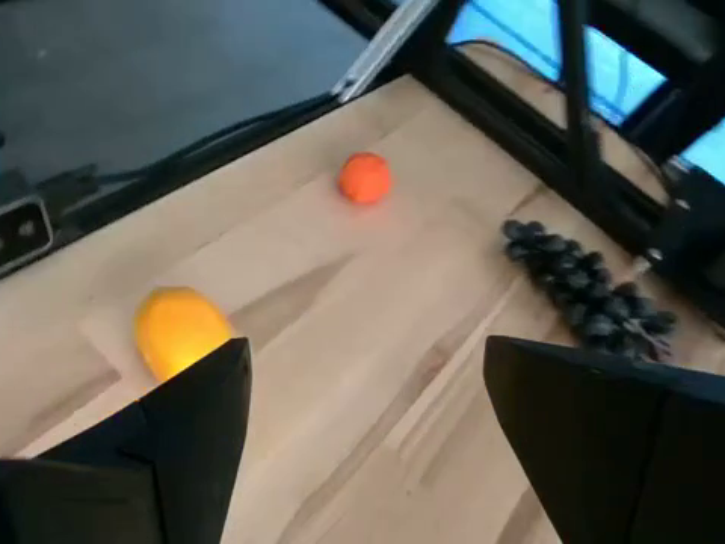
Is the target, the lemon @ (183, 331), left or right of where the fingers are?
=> left
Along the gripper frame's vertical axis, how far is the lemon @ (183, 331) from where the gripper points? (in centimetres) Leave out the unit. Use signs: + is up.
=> -6.6
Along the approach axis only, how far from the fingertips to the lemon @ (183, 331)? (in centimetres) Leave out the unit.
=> 14.1
